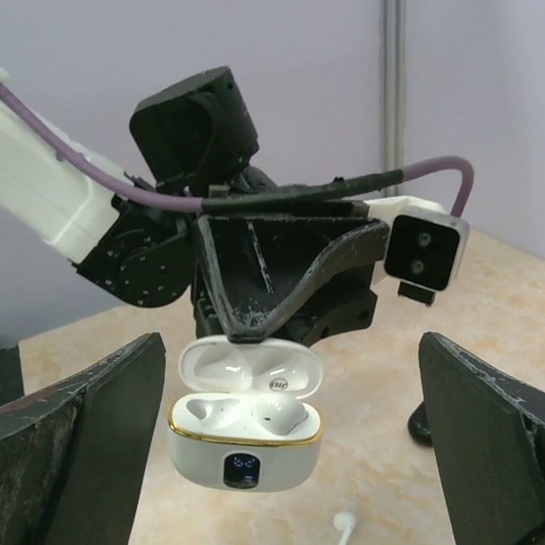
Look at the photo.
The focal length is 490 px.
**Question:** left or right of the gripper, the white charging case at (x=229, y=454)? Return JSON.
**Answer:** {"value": "left"}

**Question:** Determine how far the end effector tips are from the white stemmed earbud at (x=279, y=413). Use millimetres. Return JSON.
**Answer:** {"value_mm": 34}

